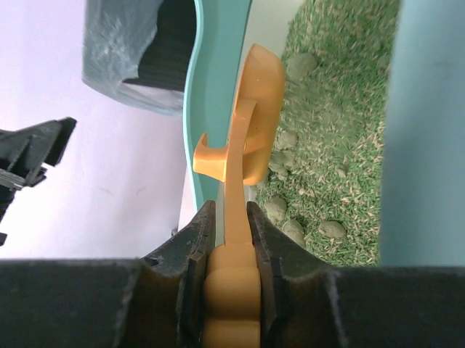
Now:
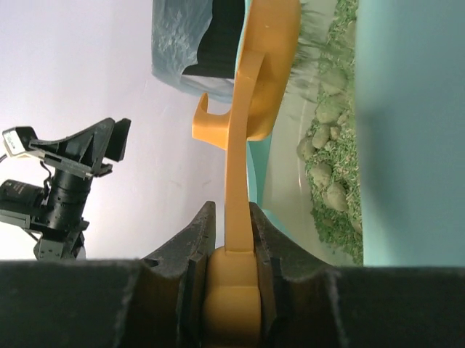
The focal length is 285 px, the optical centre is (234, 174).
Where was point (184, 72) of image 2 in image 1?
[121, 83]
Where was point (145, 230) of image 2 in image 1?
[69, 243]
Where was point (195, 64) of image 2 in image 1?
[135, 78]
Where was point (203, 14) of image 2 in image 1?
[147, 25]
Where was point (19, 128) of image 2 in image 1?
out of view
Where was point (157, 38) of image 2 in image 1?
[90, 45]
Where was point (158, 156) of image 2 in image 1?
[86, 160]
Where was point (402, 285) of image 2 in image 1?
on the gripper
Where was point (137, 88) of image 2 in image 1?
[60, 82]
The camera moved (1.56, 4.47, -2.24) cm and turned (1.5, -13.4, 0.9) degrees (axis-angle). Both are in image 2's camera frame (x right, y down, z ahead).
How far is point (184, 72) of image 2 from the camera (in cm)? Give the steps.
Match in image 1: (121, 83)
Lens distortion: small
Corrected for the turn = (121, 83) rotated by (-1.5, 13.4, -0.9) degrees = (192, 98)
Disparity in y = 98 - 72 = 26 px
Pixels from centre = 98 - 174 = -76 px
Depth = (focal length * move down - pixels from centre * move ahead) / disparity = (285 * 4.47 - (-76) * (-2.24)) / 26 = (1273.95 - 170.24) / 26 = 1103.71 / 26 = 42.5 cm
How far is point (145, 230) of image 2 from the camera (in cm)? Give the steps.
Match in image 1: (69, 243)
Lens distortion: small
Corrected for the turn = (69, 243) rotated by (-1.5, 13.4, -0.9) degrees = (149, 246)
Disparity in y = 246 - 230 = 16 px
Pixels from centre = 246 - 174 = 72 px
Depth = (focal length * move down - pixels from centre * move ahead) / disparity = (285 * 4.47 - 72 * (-2.24)) / 16 = (1273.95 - (-161.28)) / 16 = 1435.23 / 16 = 89.7 cm
